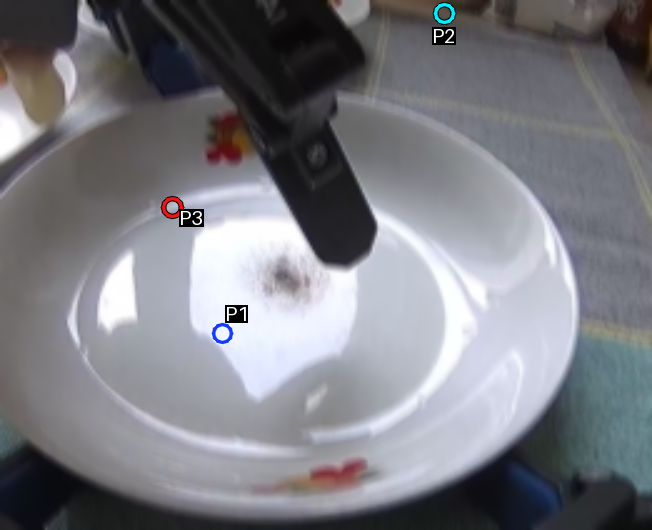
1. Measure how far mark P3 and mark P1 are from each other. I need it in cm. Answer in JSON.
{"value_cm": 6.5}
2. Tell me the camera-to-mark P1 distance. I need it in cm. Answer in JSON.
{"value_cm": 17.5}
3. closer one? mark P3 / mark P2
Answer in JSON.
{"value": "mark P3"}
